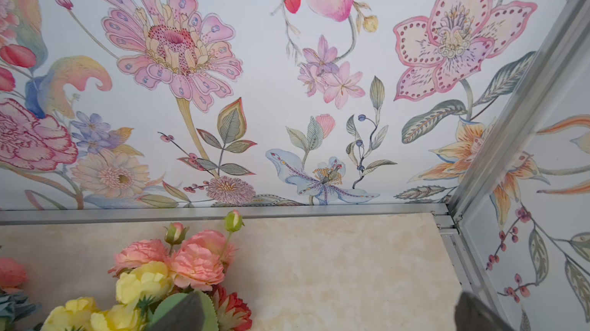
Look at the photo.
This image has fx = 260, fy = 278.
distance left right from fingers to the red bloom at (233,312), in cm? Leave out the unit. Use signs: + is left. 12.4
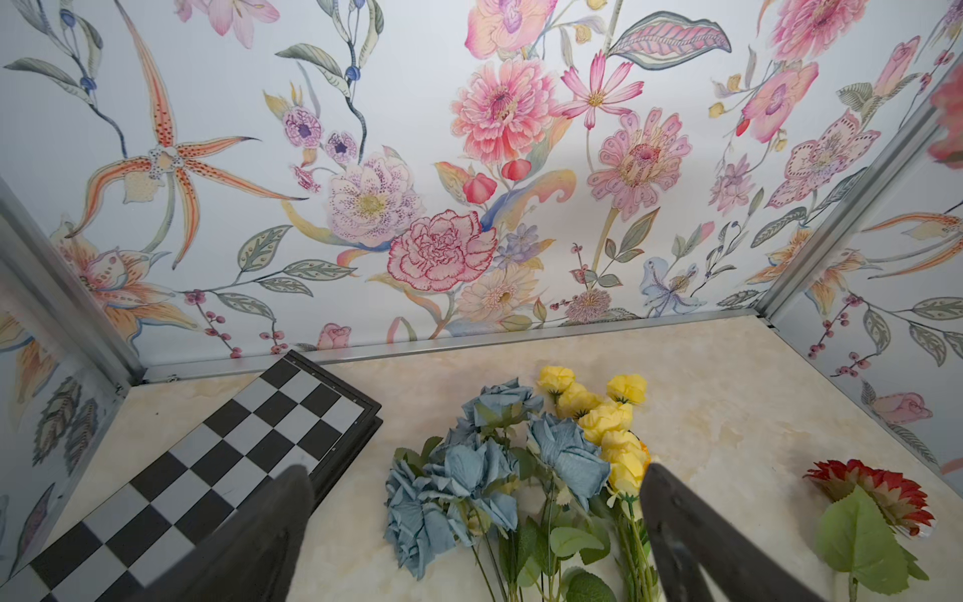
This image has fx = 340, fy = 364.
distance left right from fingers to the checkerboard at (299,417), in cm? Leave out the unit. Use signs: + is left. 21.2
